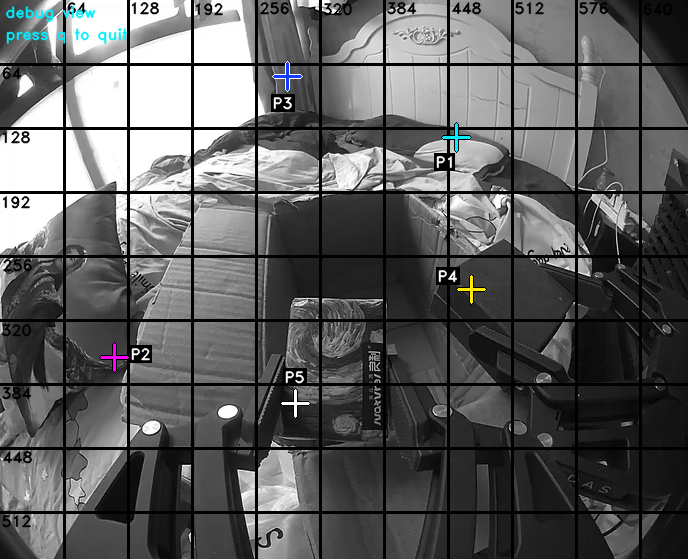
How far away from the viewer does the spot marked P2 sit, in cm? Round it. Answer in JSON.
{"value_cm": 30}
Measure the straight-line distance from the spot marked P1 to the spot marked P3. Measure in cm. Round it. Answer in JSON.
{"value_cm": 99}
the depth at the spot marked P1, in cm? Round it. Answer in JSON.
{"value_cm": 77}
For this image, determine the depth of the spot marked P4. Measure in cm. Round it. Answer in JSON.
{"value_cm": 12}
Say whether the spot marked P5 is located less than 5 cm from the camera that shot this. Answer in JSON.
{"value": false}
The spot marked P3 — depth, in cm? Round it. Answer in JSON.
{"value_cm": 107}
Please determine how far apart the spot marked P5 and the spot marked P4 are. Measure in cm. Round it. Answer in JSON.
{"value_cm": 10}
